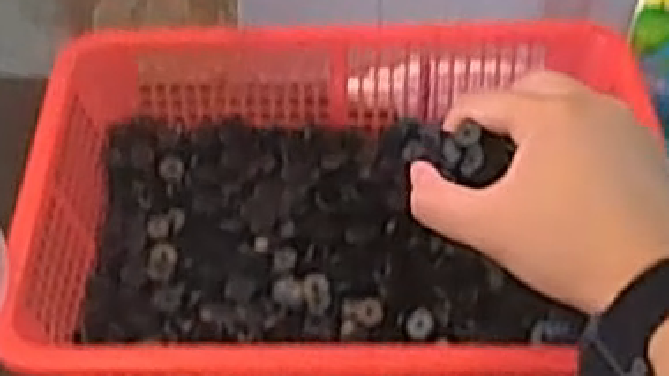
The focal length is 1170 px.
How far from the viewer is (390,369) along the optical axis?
1.677ft

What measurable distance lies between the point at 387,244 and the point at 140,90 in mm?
166

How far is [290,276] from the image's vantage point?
1.837 ft

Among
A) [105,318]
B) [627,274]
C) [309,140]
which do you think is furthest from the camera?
[309,140]

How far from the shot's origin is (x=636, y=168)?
47.1 centimetres

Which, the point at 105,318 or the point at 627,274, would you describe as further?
the point at 105,318

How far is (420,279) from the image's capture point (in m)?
0.555

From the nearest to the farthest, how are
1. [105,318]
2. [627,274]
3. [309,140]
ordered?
1. [627,274]
2. [105,318]
3. [309,140]

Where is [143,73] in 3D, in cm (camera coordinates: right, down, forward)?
(-10.4, -6.2, 63.1)

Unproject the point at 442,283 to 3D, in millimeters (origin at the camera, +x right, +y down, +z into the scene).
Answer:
(50, 44, 553)

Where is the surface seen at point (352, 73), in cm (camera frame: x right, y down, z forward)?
(1.0, -6.2, 63.7)

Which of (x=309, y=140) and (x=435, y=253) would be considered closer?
(x=435, y=253)

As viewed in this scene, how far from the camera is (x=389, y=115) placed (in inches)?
25.29

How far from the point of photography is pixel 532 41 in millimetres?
636

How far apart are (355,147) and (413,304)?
117 mm

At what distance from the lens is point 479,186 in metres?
0.484

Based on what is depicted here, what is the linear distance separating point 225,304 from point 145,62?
153 mm

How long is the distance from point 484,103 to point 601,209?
0.237 ft

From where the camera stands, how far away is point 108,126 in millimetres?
631

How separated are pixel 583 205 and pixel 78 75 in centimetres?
28.4

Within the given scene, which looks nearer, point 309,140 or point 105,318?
point 105,318

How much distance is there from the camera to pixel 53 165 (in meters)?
0.560

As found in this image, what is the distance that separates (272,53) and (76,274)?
0.165 metres
